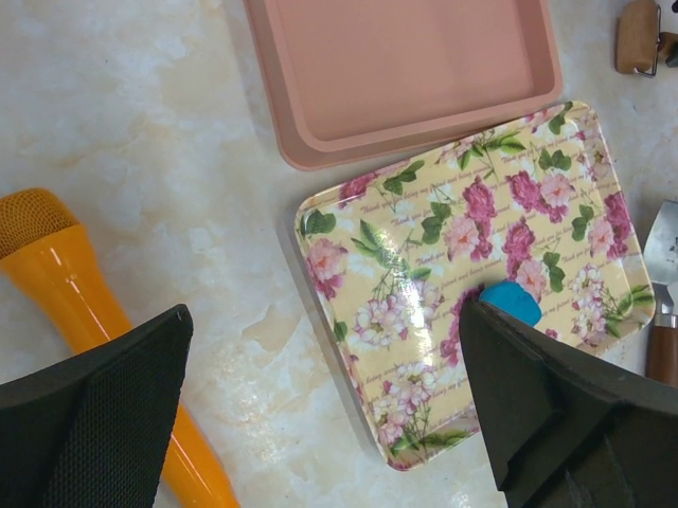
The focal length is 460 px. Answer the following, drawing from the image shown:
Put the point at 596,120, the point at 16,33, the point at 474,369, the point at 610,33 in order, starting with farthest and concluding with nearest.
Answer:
the point at 610,33
the point at 596,120
the point at 16,33
the point at 474,369

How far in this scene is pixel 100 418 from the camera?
8.7cm

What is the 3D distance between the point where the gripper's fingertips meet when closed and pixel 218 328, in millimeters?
180

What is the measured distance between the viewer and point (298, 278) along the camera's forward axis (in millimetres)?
327

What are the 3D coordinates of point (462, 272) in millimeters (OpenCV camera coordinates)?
(99, 15, 368)

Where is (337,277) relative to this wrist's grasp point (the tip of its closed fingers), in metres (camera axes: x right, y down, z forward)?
(0.001, -0.002, 0.186)

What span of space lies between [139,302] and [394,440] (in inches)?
8.27

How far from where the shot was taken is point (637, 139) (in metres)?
0.44

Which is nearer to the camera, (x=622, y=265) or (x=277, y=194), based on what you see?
(x=277, y=194)

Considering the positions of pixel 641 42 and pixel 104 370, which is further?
pixel 641 42

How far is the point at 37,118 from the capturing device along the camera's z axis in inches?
10.90

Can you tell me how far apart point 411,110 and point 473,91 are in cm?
6.1

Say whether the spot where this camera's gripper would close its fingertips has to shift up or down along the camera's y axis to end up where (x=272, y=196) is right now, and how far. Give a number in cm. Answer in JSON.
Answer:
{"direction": "up", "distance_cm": 6.0}

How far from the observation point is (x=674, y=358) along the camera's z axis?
1.373 ft

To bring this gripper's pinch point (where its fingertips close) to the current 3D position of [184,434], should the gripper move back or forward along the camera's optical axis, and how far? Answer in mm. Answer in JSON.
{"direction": "forward", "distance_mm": 121}

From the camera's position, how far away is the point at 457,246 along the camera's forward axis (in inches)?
14.47

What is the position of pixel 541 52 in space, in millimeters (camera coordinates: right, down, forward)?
(166, -165, 374)

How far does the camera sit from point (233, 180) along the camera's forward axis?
12.39 inches

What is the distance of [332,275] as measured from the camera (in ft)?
1.09

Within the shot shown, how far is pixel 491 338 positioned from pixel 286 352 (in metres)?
0.22

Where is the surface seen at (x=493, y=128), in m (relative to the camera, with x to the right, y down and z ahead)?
(0.124, -0.101, 0.370)

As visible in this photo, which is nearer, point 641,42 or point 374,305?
point 374,305

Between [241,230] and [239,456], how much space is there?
15.4 centimetres

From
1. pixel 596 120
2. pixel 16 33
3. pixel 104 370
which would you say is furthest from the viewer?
pixel 596 120

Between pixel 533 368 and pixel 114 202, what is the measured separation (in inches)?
10.72

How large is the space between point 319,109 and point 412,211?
0.10m

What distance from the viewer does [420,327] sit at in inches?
13.94
